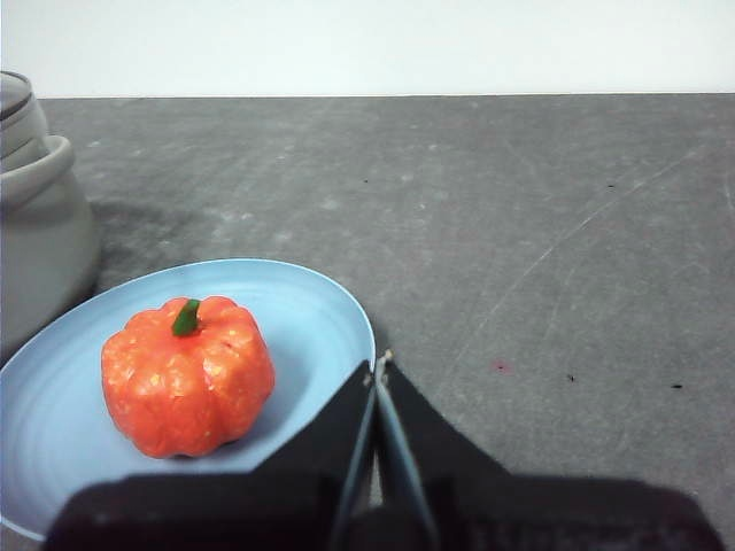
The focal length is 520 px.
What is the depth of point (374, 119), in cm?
66.9
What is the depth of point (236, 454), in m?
0.26
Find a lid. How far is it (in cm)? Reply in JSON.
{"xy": [16, 92], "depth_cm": 31.1}
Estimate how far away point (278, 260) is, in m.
0.41
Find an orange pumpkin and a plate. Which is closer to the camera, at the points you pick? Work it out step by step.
Orange pumpkin: pixel (187, 370), depth ≈ 22.9 cm
Plate: pixel (64, 447), depth ≈ 26.6 cm
Comparison: 22.9 < 26.6
Closer to the camera: orange pumpkin
